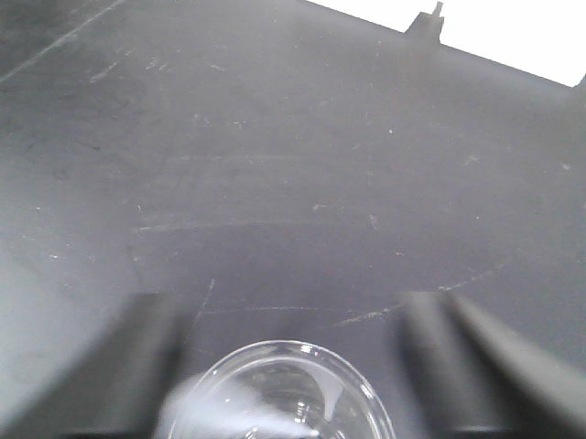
Pixel 5,387 — depth in cm? Number only.

22.3

How far away does pixel 570,168 sit from the point where this was shot in cm? Number only.

33.4

Distance of pixel 569,190 from the lens in cm? Number only.

32.2

Depth check: which is nearer the camera, pixel 549,235 or pixel 239,323?

pixel 239,323

